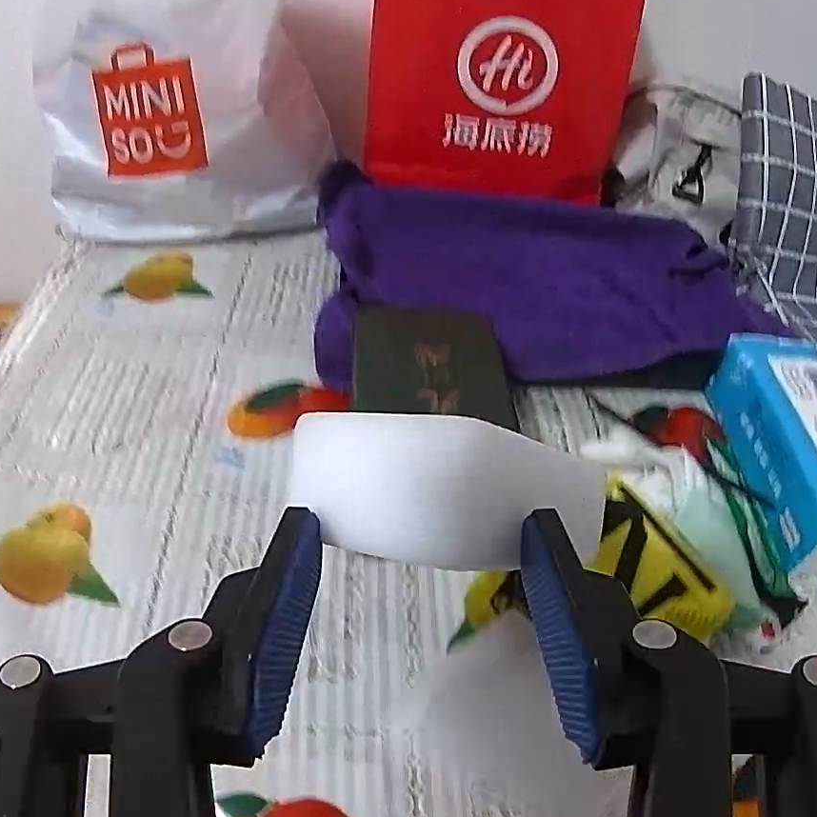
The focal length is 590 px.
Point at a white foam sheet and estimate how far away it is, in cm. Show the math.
Pixel: (438, 489)
Edges: (437, 568), (454, 416)
Apparent span = sqrt((454 - 437)^2 + (568 - 416)^2) = 153 px
Physical span: about 3.1 cm
Depth = focal length * physical span / apparent span = 590 * 3.1 / 153 = 12.0 cm
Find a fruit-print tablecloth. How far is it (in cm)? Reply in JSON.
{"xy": [124, 458], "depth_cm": 30.1}
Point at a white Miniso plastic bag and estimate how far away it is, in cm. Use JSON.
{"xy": [164, 67], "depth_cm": 33.0}
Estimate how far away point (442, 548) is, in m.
0.112
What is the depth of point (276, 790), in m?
0.189
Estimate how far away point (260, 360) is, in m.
0.371
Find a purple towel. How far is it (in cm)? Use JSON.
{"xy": [524, 283], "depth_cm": 46.6}
